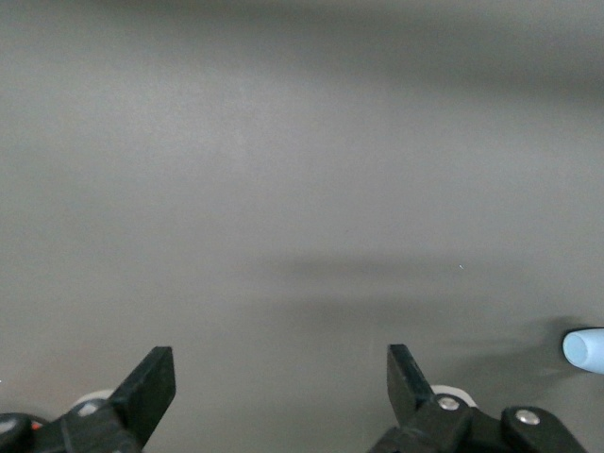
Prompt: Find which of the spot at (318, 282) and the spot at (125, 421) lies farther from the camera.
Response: spot at (318, 282)

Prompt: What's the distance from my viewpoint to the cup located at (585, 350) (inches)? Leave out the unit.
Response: 21.8

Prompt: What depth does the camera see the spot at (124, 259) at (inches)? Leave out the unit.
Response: 21.0

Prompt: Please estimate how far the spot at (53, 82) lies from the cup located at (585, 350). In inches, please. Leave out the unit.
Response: 33.9

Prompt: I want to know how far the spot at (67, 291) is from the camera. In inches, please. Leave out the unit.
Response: 21.0

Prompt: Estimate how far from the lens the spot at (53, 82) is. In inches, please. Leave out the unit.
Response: 19.3

